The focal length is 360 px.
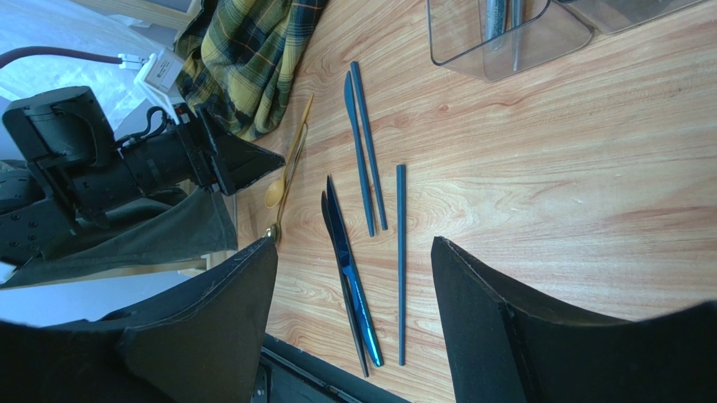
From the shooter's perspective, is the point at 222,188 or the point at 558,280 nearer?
the point at 558,280

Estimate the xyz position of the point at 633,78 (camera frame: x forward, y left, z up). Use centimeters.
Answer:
(20.2, -15.8, 6.9)

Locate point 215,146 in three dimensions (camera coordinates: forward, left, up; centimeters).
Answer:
(37.6, 14.5, 5.6)

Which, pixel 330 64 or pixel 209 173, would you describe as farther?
pixel 330 64

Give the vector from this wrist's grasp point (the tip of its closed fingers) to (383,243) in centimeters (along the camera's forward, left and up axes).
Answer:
(21.1, -3.1, -2.6)

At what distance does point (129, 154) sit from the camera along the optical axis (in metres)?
0.358

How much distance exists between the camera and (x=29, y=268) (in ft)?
1.387

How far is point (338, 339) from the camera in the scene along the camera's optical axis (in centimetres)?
42.2

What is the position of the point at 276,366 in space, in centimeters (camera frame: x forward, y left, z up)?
(54.4, 11.7, -25.1)

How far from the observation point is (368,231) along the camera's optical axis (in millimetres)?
379

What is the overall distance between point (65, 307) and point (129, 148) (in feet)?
1.879

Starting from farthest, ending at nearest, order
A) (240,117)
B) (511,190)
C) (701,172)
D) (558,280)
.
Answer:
(240,117) → (511,190) → (558,280) → (701,172)

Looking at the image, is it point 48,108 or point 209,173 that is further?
point 209,173

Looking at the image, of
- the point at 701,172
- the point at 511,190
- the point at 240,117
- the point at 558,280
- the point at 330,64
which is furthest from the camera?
the point at 240,117

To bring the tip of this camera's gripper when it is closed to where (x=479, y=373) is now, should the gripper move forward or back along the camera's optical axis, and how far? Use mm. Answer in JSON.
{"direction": "back", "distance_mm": 61}

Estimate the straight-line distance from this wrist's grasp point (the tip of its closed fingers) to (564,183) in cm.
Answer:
16.0

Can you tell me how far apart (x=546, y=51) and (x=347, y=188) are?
24.1cm

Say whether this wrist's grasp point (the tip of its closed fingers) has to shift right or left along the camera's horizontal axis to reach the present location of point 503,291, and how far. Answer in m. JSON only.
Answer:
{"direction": "right", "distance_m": 0.036}

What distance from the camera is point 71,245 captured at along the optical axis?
464mm

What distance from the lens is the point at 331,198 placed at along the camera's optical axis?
16.89 inches

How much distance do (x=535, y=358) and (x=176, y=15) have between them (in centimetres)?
92.5

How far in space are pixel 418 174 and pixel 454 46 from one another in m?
0.111

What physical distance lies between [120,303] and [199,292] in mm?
860

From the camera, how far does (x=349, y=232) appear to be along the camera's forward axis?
406mm

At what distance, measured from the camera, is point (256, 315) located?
11.7cm

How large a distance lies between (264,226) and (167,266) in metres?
0.240

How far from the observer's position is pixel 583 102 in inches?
8.73
